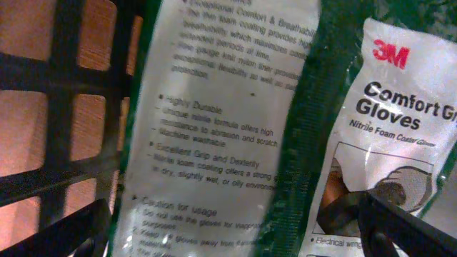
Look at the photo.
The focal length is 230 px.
EE vertical move in image to aim at the packet seen at column 213, row 196: up
